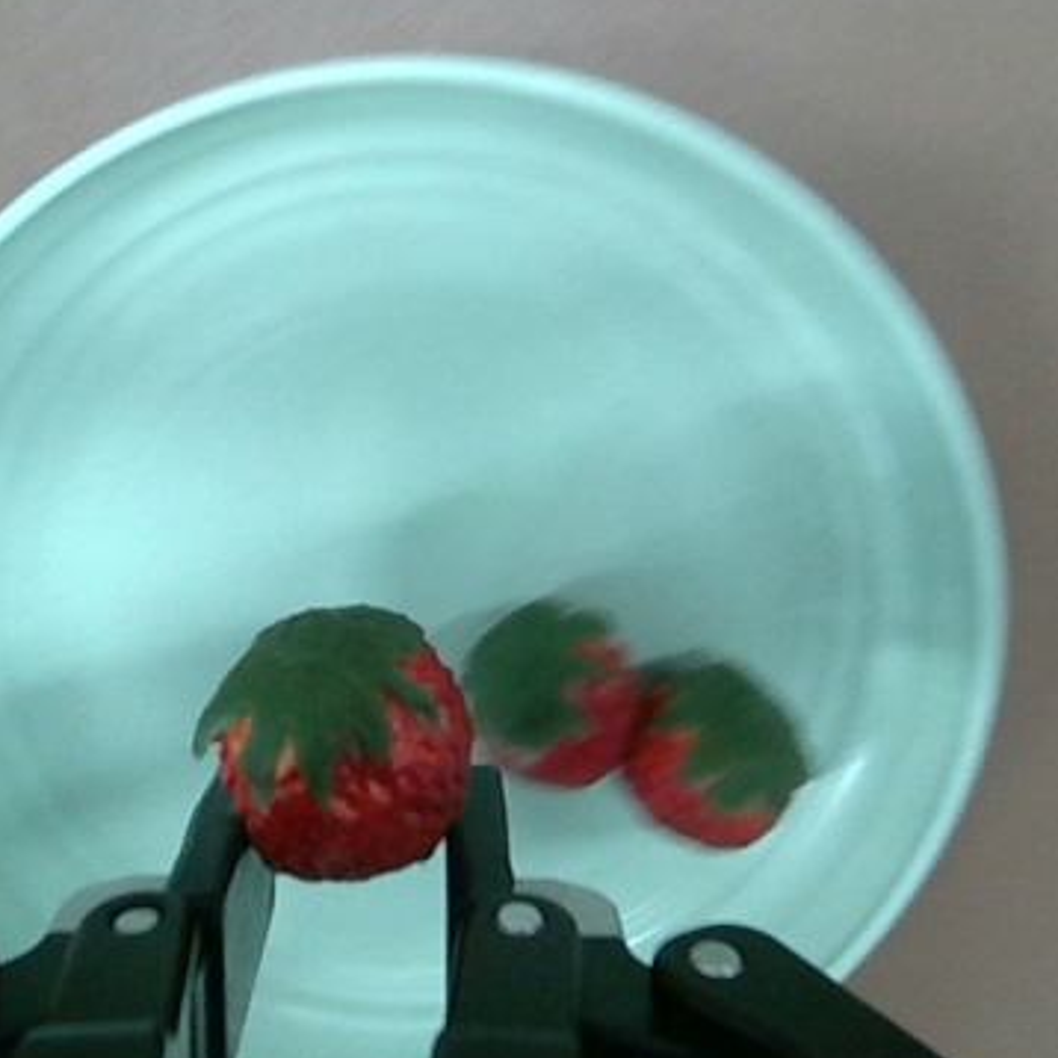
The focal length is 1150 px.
further back: the red strawberry at (341, 719) or the pale mint-green plate at (447, 341) ... the pale mint-green plate
the red strawberry at (341, 719) est. width ... 3.1 cm
the pale mint-green plate at (447, 341) to the red strawberry at (341, 719) straight line ... 8.3 cm
